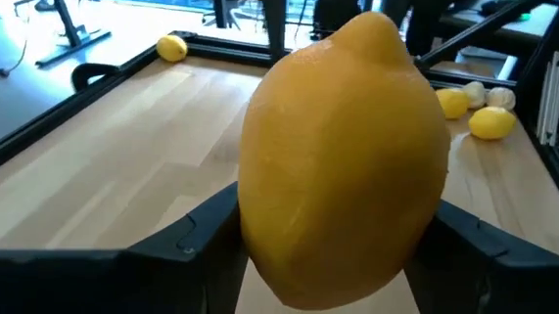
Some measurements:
1. For a robot that picked up the garlic bulb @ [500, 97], which way would it carry it to reach the yellow lemon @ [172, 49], left or right in the frame?
A. right
B. left
B. left
2. In the camera image, is the garlic bulb up or down from the yellow lemon?
A. down
B. up
A. down
3. Is the yellow lemon small enough across to fit between gripper fingers set to 0.042 m?
A. Yes
B. No
B. No
